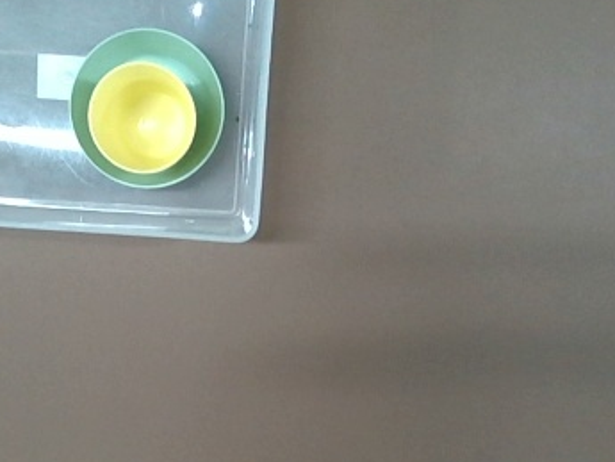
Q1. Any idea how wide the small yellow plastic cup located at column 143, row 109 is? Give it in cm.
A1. 7.7 centimeters

